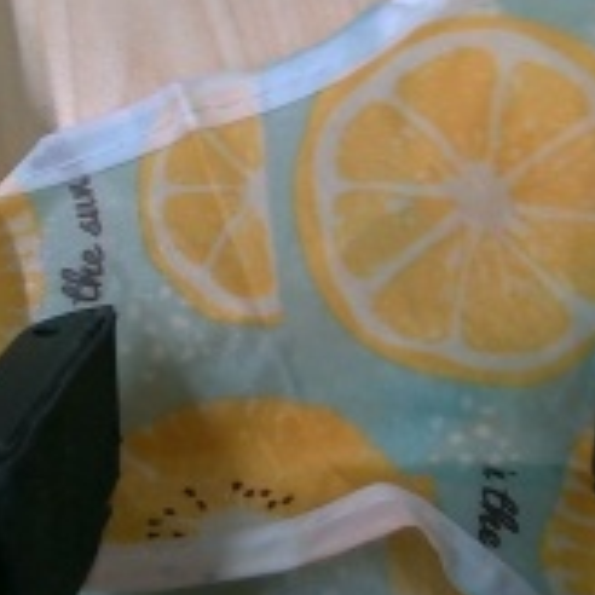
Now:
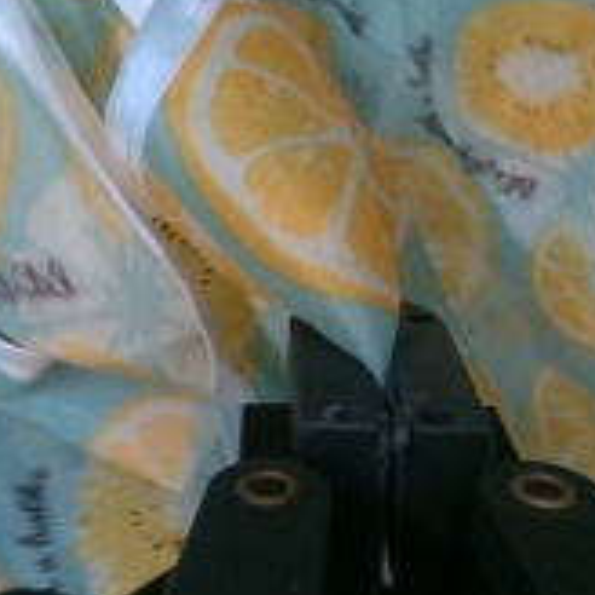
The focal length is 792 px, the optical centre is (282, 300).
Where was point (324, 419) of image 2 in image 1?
on the gripper
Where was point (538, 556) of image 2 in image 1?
on the gripper
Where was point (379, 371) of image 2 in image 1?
on the gripper
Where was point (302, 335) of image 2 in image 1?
on the gripper
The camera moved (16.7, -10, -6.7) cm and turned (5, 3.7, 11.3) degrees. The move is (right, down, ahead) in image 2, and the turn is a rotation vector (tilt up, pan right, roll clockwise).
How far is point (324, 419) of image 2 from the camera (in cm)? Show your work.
Match in image 1: it moves with the camera, so can't triangulate
Estimated depth ≈ 7.9 cm
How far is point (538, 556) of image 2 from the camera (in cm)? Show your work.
Match in image 1: it moves with the camera, so can't triangulate
Estimated depth ≈ 6.1 cm
